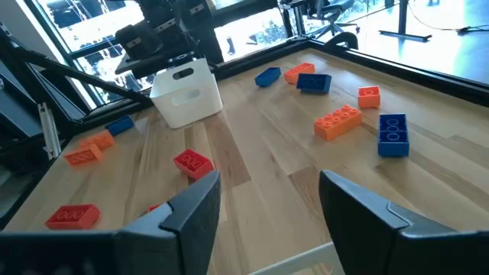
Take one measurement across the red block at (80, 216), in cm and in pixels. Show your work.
Physical span ≈ 7.2 cm
Endpoints: (48, 218), (98, 216)
Apparent span = √((98 - 48)² + (218 - 216)²) = 50 px
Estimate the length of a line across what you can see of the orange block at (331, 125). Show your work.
Physical span ≈ 7.2 cm
Endpoints: (315, 134), (360, 112)
Apparent span = √((360 - 315)² + (134 - 112)²) = 50 px
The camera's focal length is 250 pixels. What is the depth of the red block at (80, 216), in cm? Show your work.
Distance = focal length × physical span / apparent span = 250 × 7.2 / 50 = 36.0 cm
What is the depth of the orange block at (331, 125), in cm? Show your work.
Distance = focal length × physical span / apparent span = 250 × 7.2 / 50 = 36.0 cm
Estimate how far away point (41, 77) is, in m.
0.615
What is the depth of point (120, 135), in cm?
59.2
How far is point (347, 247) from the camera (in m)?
0.082
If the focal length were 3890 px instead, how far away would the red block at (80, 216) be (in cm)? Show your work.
Distance = focal length × physical span / apparent span = 3890 × 7.2 / 50 = 560.2 cm
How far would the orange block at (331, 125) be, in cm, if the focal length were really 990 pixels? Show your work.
Distance = focal length × physical span / apparent span = 990 × 7.2 / 50 = 142.6 cm
